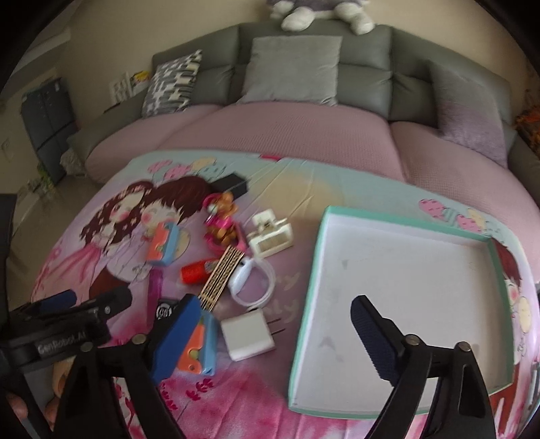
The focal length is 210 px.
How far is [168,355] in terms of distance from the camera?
7.1cm

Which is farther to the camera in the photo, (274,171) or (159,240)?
(274,171)

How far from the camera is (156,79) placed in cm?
79.0

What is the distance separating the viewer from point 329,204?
11.90 inches

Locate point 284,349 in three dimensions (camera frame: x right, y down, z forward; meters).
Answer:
(0.011, 0.110, 0.185)

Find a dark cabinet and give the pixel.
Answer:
(47, 114)

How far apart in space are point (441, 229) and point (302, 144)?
1.165ft

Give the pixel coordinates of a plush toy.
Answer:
(321, 13)

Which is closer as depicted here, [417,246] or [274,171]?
[417,246]

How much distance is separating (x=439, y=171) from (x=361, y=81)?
0.564 metres

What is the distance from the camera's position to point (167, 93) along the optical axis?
2.600 feet

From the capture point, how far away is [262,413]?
14.1 cm

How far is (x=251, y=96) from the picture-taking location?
699 millimetres

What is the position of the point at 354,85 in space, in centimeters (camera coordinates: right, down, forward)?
(33.9, -64.0, 64.8)

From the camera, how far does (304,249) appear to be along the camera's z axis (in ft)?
0.849

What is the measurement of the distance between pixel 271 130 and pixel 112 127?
1.208 meters

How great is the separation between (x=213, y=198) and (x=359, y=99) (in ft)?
2.601

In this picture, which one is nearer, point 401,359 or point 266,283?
point 401,359

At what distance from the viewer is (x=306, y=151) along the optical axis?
0.435 m
